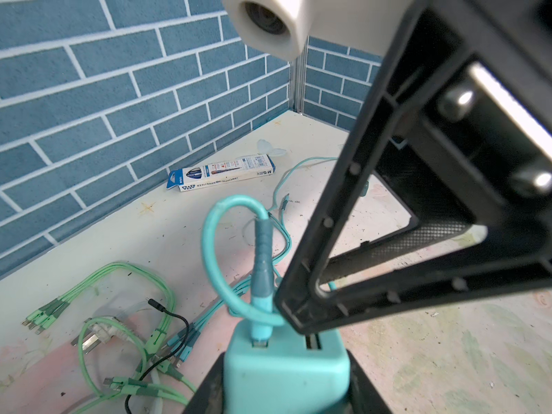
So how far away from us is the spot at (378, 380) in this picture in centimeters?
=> 24
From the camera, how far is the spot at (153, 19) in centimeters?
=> 37
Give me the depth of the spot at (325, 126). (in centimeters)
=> 62
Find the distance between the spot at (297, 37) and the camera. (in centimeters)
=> 10
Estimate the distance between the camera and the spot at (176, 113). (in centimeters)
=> 46
